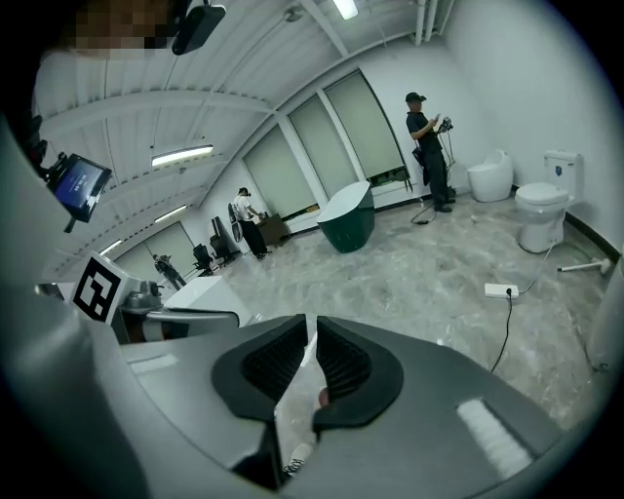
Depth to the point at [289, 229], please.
Around 3783 millimeters.
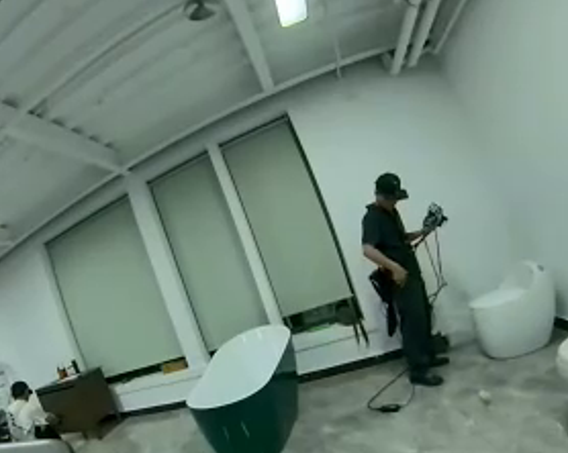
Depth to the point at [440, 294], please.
Around 2658 millimeters.
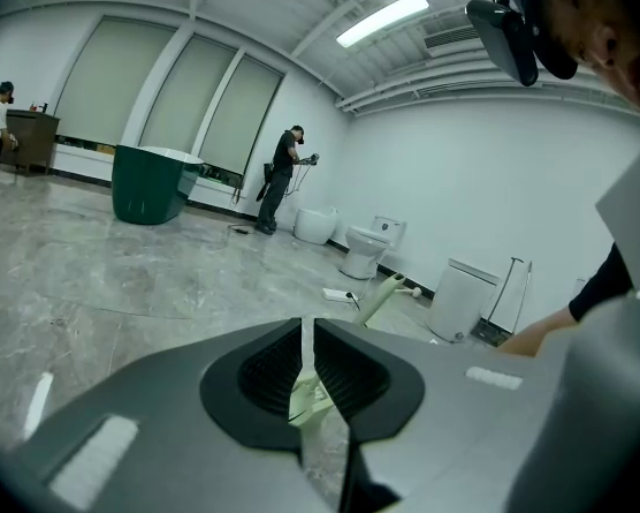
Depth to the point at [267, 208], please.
Around 1994 millimeters.
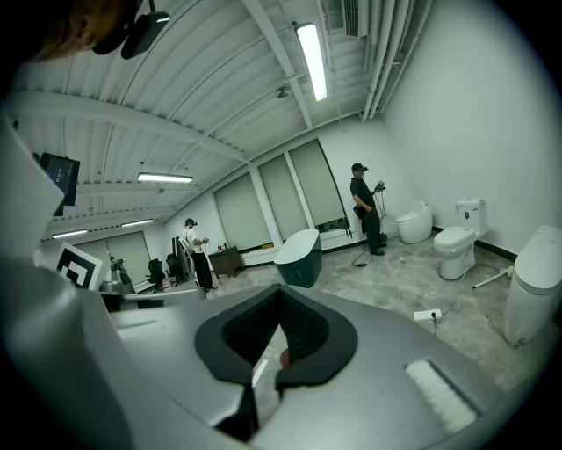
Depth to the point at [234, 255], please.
Around 3354 millimeters.
